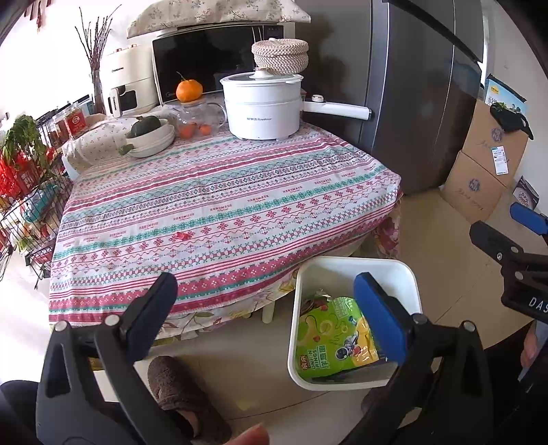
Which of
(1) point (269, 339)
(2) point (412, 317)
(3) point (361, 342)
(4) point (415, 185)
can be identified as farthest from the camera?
(4) point (415, 185)

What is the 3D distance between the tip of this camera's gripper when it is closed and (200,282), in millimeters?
195

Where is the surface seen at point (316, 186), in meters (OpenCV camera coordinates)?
(0.105, -0.064, 0.423)

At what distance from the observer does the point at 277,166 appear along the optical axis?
1.566ft

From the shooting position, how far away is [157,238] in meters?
0.343

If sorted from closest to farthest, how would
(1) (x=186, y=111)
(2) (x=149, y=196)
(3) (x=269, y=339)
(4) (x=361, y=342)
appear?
1. (4) (x=361, y=342)
2. (2) (x=149, y=196)
3. (3) (x=269, y=339)
4. (1) (x=186, y=111)

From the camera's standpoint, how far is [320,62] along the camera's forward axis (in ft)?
2.157

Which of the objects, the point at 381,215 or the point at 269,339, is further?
the point at 269,339

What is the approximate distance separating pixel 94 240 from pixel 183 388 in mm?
379

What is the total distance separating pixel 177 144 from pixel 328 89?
587 mm

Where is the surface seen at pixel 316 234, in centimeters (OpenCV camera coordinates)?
(8.4, 2.8, 33.9)

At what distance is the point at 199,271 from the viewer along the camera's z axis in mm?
300

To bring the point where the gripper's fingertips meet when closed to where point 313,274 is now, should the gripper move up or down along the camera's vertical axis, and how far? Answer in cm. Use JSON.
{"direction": "down", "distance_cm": 6.5}

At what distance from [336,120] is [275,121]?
331mm

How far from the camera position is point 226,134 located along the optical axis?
60.8 centimetres

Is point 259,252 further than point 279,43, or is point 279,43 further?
point 279,43

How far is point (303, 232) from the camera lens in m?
0.342

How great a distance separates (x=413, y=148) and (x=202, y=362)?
0.961 meters

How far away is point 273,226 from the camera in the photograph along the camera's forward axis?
0.359 metres

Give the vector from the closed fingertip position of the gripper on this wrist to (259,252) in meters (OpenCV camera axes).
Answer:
(-0.009, 0.020, 0.193)

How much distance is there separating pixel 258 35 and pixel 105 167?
0.666 meters

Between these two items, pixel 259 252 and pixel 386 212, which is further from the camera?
pixel 386 212

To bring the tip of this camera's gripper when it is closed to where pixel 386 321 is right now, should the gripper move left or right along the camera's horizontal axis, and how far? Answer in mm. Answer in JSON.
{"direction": "right", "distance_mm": 55}

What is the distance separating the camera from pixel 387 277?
1.114 ft

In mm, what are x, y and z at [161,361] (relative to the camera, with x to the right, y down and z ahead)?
(-262, 364, 392)

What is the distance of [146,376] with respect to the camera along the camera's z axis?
0.380 metres

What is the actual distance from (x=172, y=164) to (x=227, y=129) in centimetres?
22.8
